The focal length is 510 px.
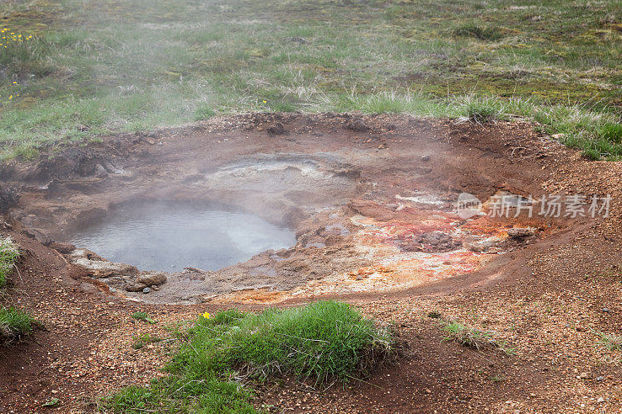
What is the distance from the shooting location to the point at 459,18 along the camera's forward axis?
14.6 meters

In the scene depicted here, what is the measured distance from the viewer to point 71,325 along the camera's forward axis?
3677 mm

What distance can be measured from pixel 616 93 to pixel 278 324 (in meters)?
8.41

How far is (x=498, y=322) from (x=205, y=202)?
419cm

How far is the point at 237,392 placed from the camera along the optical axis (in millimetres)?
2804

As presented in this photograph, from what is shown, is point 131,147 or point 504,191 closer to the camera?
point 504,191

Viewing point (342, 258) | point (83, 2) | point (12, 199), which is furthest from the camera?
point (83, 2)

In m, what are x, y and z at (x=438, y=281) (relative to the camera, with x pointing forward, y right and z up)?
(4.48, 1.12, -0.65)

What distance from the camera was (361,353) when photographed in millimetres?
3028

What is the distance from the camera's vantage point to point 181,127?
318 inches

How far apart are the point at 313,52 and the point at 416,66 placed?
2.48 meters

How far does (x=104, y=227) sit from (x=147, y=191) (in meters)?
0.74

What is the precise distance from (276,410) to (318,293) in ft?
5.75

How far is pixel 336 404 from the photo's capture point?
282 cm

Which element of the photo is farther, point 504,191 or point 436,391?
point 504,191

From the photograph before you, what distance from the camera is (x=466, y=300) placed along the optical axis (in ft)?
12.7

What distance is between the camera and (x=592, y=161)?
20.1 feet

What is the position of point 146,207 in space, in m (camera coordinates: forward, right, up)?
(6.64, -2.15, -0.01)

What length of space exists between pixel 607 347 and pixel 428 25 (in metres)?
12.6

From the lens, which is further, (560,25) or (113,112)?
(560,25)

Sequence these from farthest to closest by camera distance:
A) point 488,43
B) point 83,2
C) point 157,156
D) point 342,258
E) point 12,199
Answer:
1. point 83,2
2. point 488,43
3. point 157,156
4. point 12,199
5. point 342,258

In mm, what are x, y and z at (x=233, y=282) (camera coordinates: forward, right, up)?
(4879, -739, -723)

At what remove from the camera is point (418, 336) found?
333 cm
